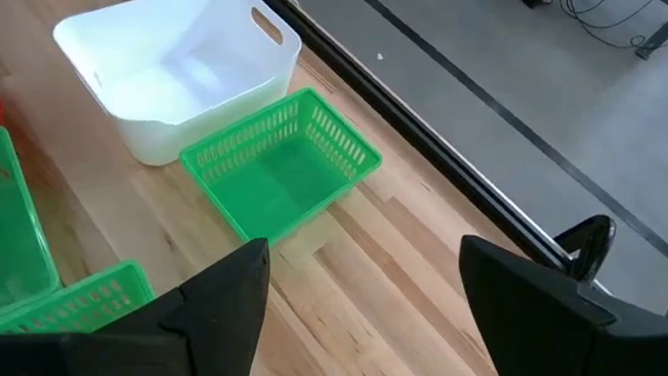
Question: From where this photo was taken, how far away is the spot at pixel (443, 18)?
Options: 235.2 centimeters | 346.5 centimeters
Answer: 235.2 centimeters

Question: From where this photo was taken, how far away is the spot at pixel (177, 223)?
Options: 104.6 centimeters | 60.5 centimeters | 20.2 centimeters | 35.0 centimeters
Answer: 35.0 centimeters

Question: From where this photo was taken, how far away is the spot at pixel (164, 233)?
Options: 48.9 centimeters | 34.2 centimeters
Answer: 34.2 centimeters

Question: From where this photo was taken, how far away is the spot at pixel (250, 137)?
Options: 22.9 centimeters | 37.5 centimeters
Answer: 37.5 centimeters

